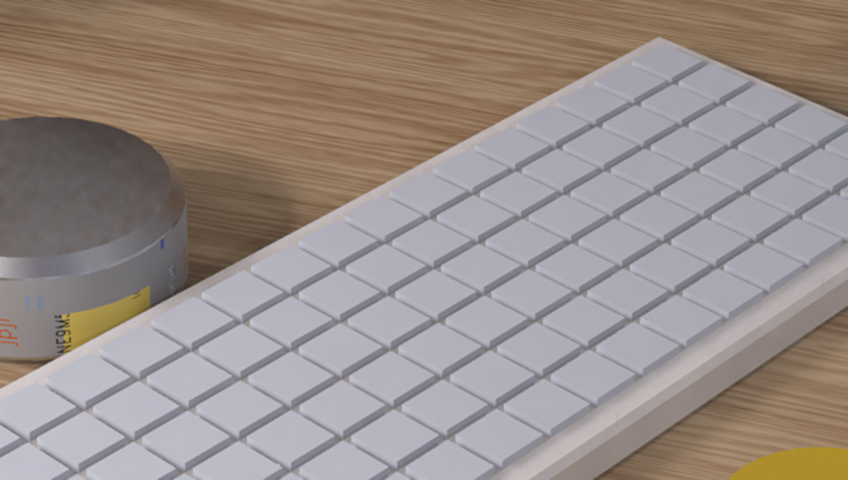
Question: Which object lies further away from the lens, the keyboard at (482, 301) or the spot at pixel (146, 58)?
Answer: spot at pixel (146, 58)

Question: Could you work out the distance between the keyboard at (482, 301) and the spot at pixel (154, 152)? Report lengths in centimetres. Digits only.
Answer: 10.7

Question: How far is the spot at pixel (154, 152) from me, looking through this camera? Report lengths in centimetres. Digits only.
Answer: 78.5

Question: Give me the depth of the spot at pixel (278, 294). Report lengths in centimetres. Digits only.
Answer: 75.7

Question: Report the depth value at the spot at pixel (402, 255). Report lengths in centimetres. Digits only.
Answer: 77.5

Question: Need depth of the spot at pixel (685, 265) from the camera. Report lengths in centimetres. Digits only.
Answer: 77.4

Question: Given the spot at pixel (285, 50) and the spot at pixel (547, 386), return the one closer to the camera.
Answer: spot at pixel (547, 386)

